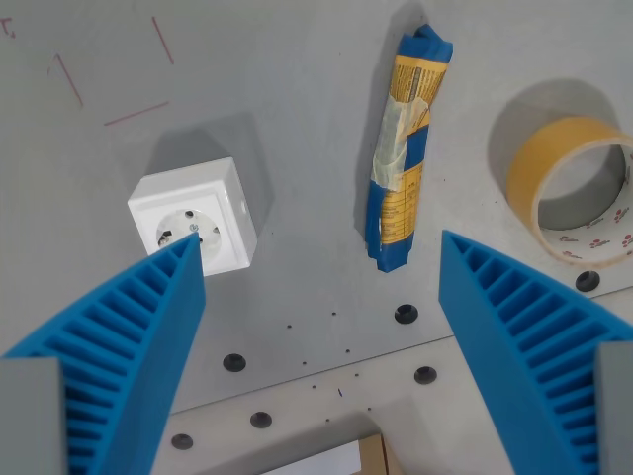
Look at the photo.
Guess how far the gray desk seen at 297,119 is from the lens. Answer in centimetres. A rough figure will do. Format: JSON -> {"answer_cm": 39}
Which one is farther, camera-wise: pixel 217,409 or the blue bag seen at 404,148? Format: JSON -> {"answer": "pixel 217,409"}
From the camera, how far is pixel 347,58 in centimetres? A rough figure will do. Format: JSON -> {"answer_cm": 38}
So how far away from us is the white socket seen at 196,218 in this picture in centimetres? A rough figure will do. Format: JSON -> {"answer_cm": 38}
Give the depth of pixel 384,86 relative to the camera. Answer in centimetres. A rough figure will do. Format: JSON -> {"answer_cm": 38}
